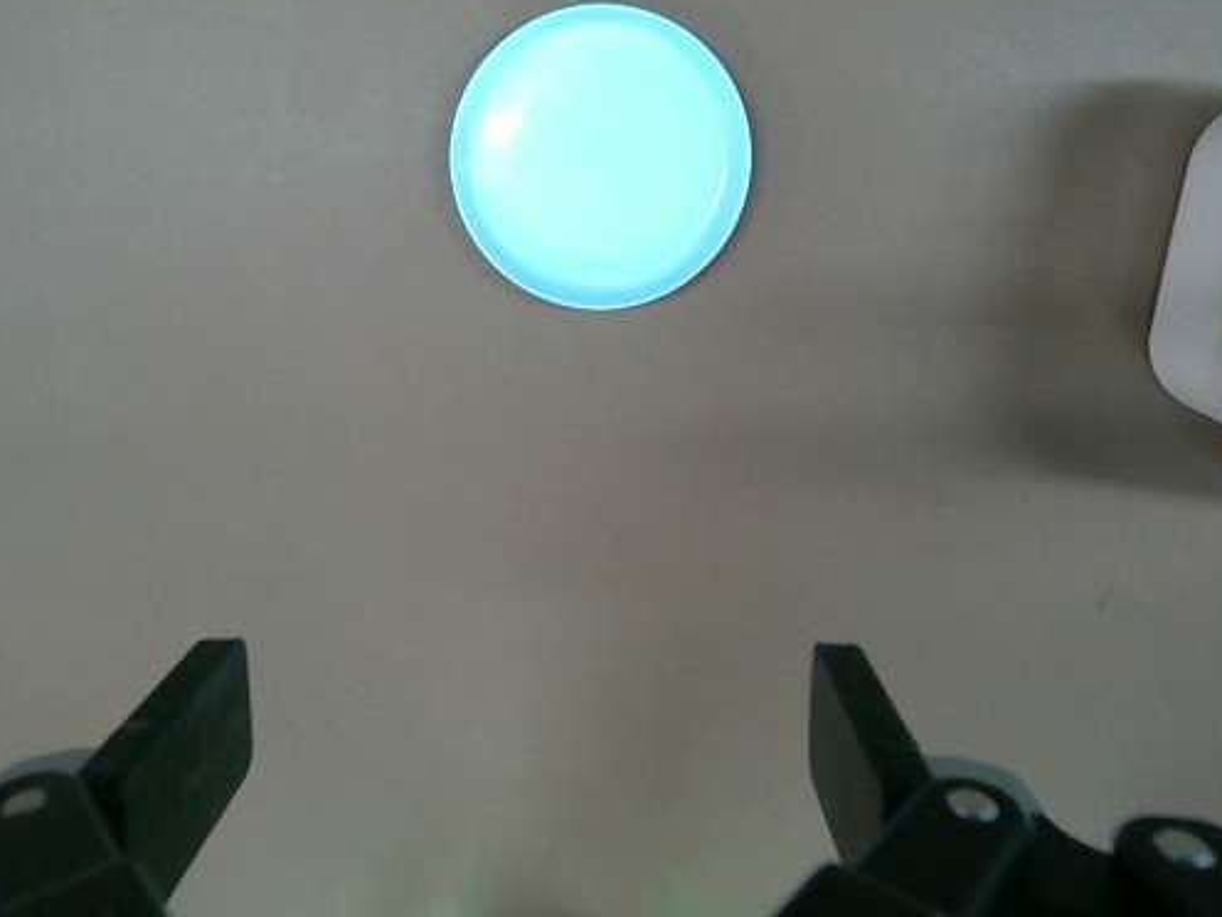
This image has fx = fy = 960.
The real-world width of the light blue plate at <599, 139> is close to 18.5 cm.
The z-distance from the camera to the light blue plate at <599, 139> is 59.7 cm.
